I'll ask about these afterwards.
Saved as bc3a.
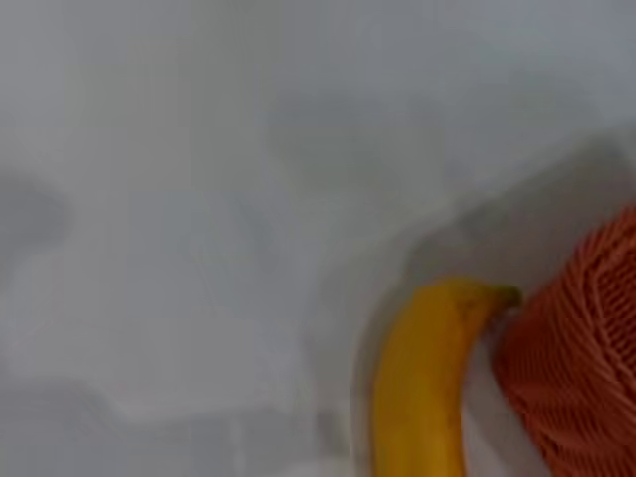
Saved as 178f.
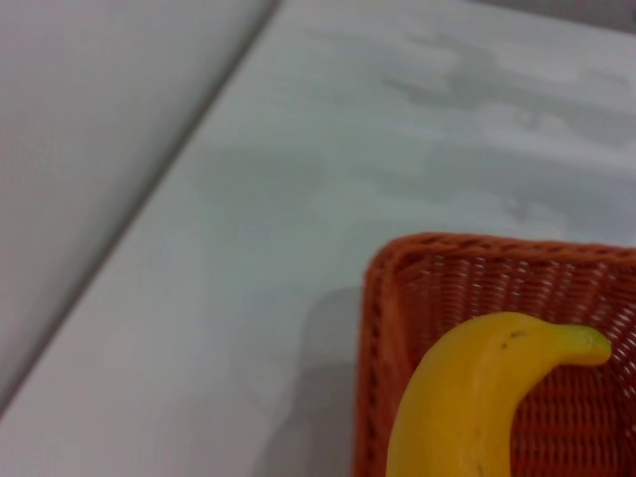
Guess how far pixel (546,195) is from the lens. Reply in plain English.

Pixel (546,195) sits about 48.1 centimetres away.

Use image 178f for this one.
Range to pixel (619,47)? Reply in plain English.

Around 59.0 centimetres.

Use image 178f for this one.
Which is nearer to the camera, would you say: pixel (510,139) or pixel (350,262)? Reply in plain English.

Closer: pixel (350,262)

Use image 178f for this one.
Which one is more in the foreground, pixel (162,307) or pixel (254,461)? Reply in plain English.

Looks like pixel (254,461).

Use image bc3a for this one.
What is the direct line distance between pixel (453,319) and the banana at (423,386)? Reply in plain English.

Somewhere around 3.8 centimetres.

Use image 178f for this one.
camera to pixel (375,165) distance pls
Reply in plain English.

Looks like 49.7 centimetres.

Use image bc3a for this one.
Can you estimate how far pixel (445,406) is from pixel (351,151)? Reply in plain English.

About 15.5 centimetres.

